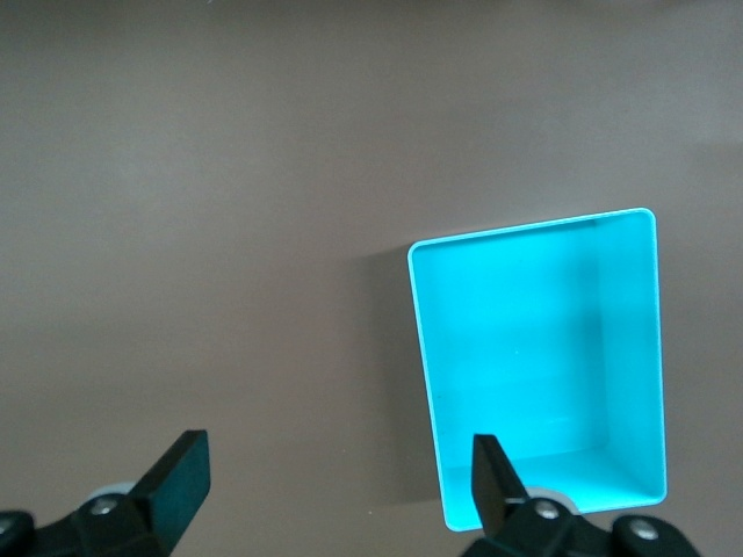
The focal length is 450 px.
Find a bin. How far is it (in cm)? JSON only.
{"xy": [547, 359], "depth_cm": 55.6}
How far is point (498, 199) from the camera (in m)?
0.524
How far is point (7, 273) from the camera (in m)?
0.540
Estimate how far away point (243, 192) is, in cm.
52.3
